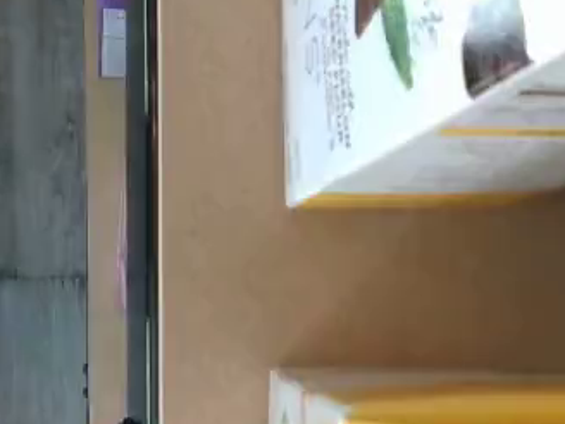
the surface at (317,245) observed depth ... 10 inches
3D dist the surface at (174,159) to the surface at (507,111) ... 4 inches
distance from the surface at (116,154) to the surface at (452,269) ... 27 inches
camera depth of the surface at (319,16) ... 8 inches
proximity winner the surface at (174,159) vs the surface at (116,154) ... The surface at (174,159)
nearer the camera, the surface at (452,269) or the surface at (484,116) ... The surface at (484,116)
